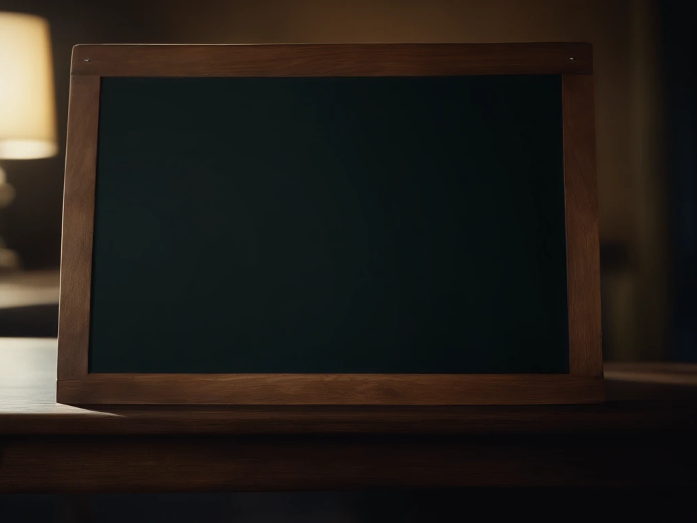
distance from camera to pixel column 235, row 425 (millimeters): 1012
the wooden frame distance from viewpoint (millimeters): 1079
estimated depth of pixel column 369, row 259 (millimeters): 1103
the blackboard top rail located at column 330, row 60 depth from viewpoint (millimeters): 1137
the blackboard bottom rail located at column 327, row 388 distance to camera (millimeters): 1080
the wooden frame located at column 335, row 384–the blackboard top rail located at column 330, row 60 distance (millimeters): 364
camera depth of the blackboard located at column 330, row 225 (millimeters): 1110
